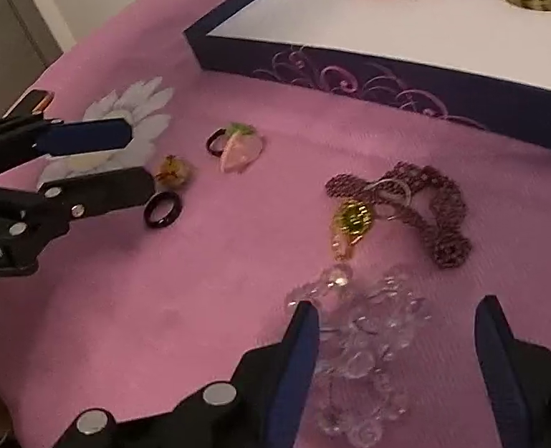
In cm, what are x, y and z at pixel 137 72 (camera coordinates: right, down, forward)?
(-13.0, -12.9, 36.4)

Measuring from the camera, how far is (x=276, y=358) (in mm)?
94

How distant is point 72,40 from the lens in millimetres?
1346

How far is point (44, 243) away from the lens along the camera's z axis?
16.3cm

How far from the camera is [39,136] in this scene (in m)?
0.227

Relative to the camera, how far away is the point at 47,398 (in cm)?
18.4

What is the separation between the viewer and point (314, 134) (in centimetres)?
21.7

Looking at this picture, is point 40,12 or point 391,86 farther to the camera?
point 40,12

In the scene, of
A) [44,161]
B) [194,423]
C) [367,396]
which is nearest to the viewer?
[194,423]

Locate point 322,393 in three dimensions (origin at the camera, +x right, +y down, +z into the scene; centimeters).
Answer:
(1.3, 5.6, 13.8)

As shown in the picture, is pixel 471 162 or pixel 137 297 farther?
pixel 137 297

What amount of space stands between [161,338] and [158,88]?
0.212 m

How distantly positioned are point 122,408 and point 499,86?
201 mm

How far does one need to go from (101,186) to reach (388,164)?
12.8 centimetres

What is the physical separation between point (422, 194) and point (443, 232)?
2.2 cm

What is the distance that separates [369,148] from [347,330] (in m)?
0.088

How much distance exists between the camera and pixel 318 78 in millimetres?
229

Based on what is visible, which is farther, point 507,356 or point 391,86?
point 391,86

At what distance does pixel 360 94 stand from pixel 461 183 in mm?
79

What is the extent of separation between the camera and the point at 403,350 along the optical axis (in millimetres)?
135

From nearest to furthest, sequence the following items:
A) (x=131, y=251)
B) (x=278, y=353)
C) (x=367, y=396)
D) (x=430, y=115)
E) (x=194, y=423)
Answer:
(x=194, y=423), (x=278, y=353), (x=367, y=396), (x=430, y=115), (x=131, y=251)

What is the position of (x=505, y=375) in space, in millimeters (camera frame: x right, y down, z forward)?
(46, 33, 79)

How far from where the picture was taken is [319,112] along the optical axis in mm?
227
